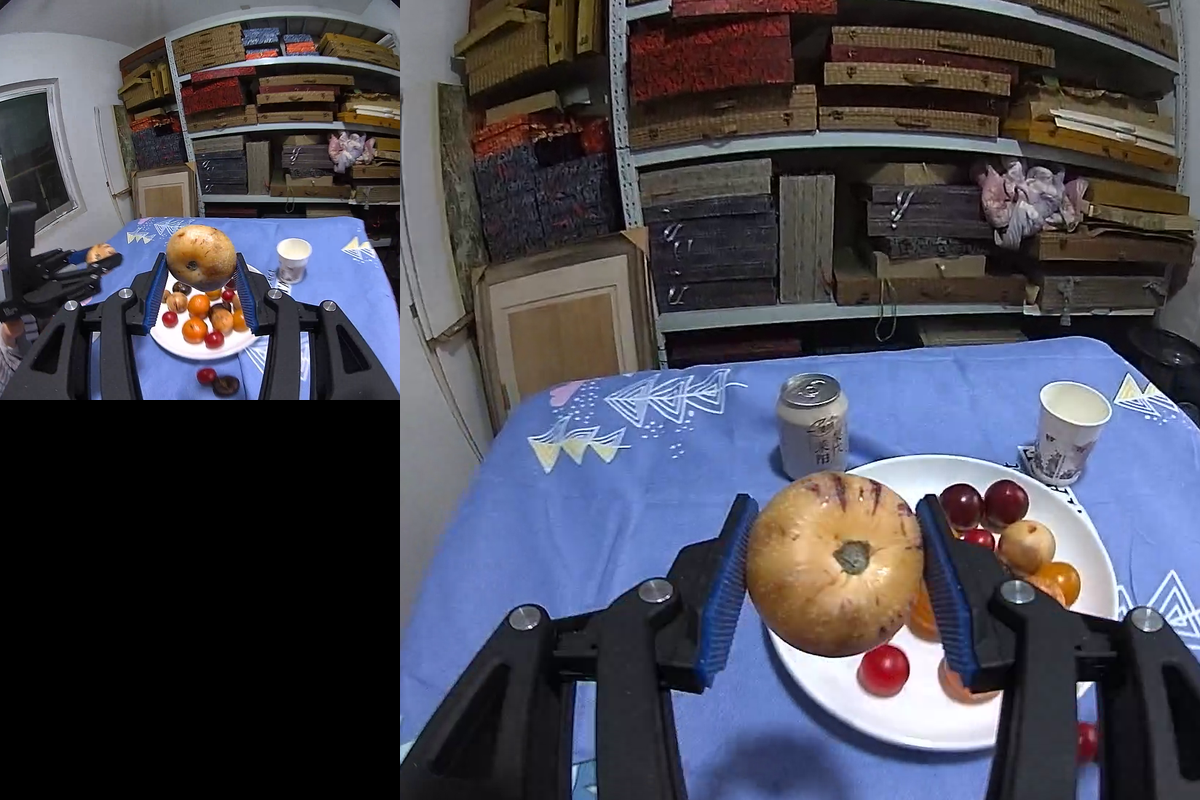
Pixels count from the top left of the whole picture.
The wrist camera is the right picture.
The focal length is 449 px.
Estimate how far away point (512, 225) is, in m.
1.135
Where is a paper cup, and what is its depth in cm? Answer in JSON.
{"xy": [1070, 431], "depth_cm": 35.9}
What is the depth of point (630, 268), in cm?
114.2
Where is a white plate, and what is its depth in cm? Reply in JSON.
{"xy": [1089, 541], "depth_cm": 30.1}
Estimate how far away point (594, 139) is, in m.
1.136
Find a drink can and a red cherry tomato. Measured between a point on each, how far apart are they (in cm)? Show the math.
Drink can: at (812, 423), depth ≈ 38.0 cm
Red cherry tomato: at (884, 672), depth ≈ 23.1 cm
Difference across the image ≈ 14.9 cm
Depth difference = 38.0 − 23.1 = 14.9 cm
Distance = √(difference across the image² + depth difference²) = √(14.9² + 14.9²) = 21.1 cm
